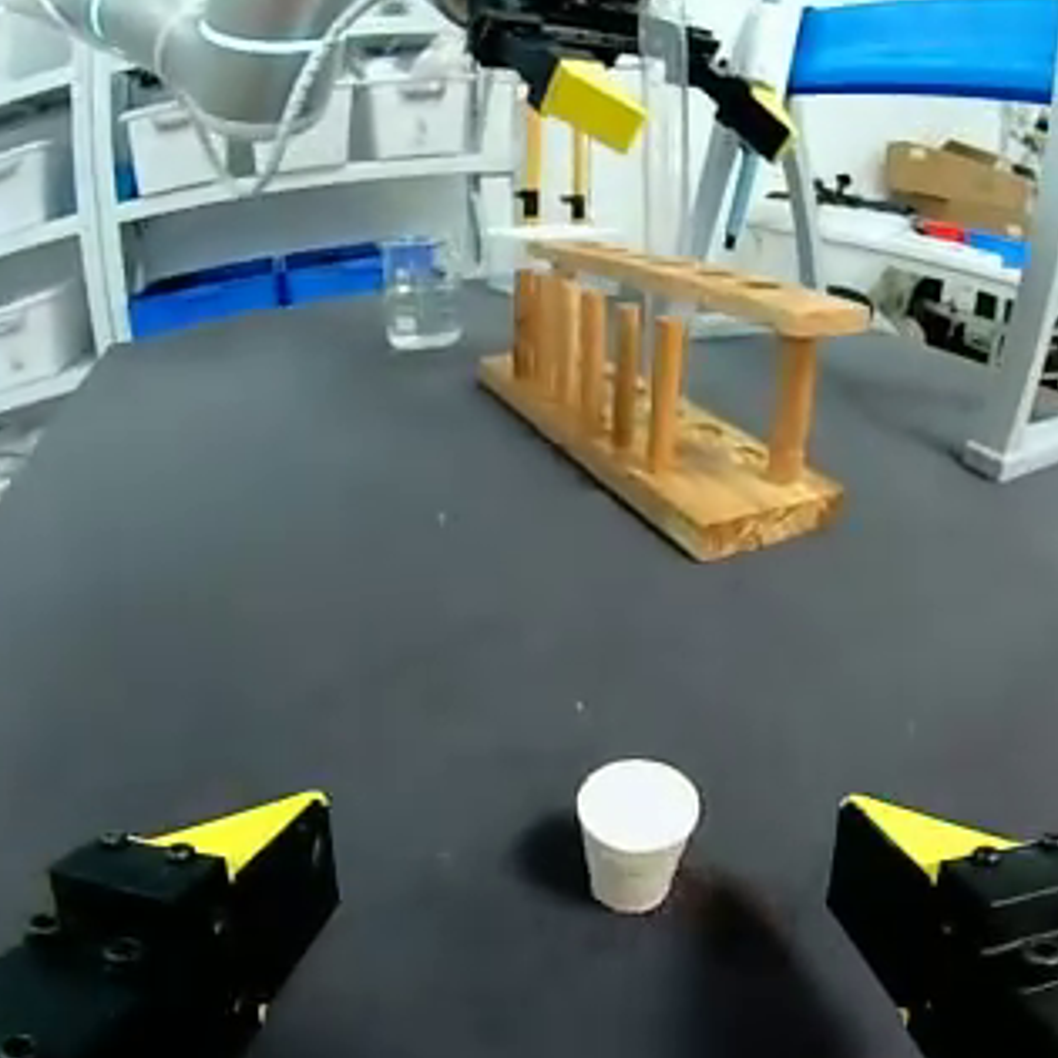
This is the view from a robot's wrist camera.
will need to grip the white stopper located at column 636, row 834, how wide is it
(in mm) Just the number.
18
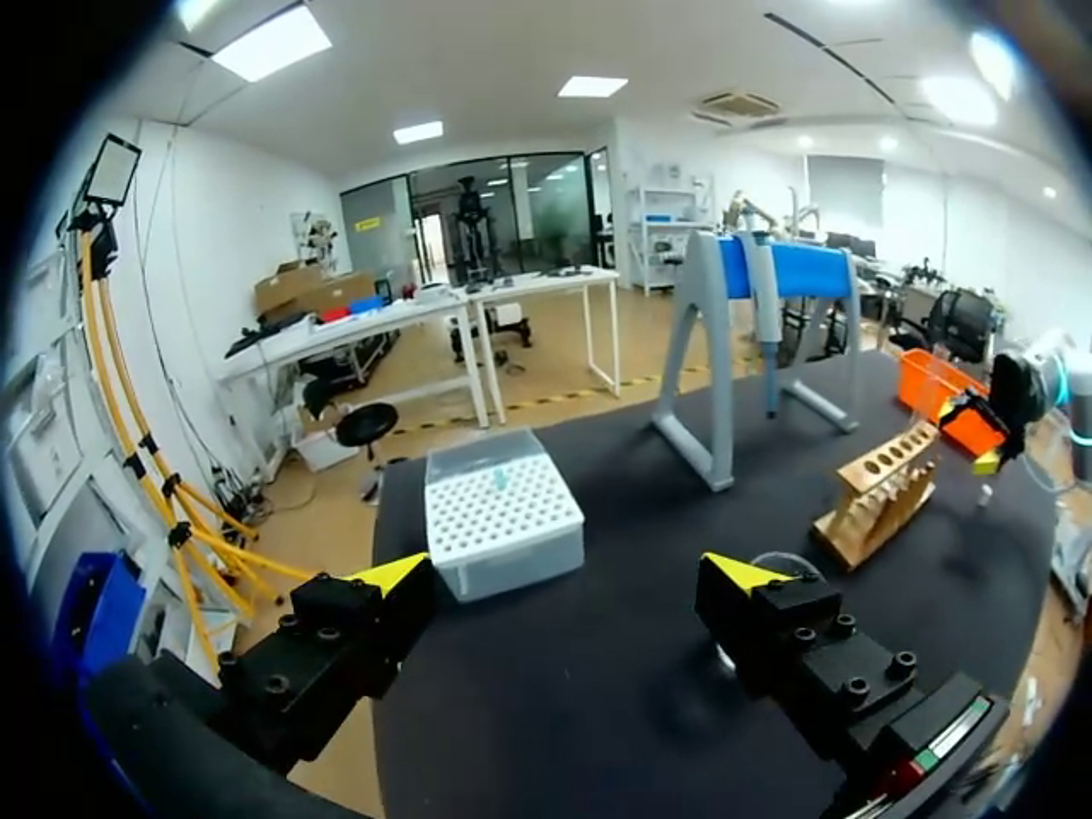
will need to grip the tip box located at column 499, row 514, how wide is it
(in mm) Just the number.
133
